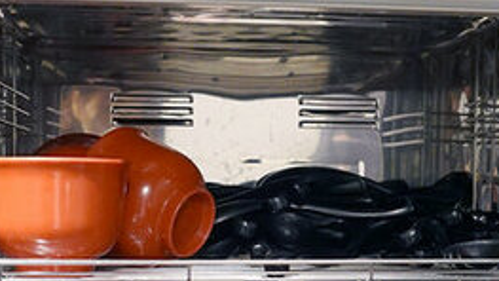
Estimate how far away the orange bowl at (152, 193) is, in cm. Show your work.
Edge pixels: (136, 129), (136, 260)
Actual size ≈ 9.7 cm
Size in pixels = 260 - 129 = 131 px
Focal length ≈ 1070 px
Distance from the camera = focal length · actual size / size in pixels = 1070 · 9.7 / 131 = 79.2 cm
